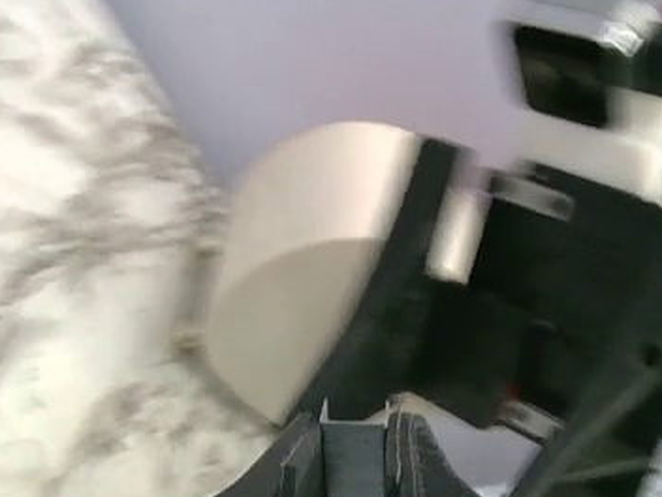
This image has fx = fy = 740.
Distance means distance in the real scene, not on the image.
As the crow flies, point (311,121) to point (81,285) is 35.7 cm.
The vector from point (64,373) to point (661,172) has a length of 42.3 cm.
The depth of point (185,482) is 56.3 cm.
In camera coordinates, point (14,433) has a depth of 46.4 cm.
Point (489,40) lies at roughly 77.4 cm from the camera.
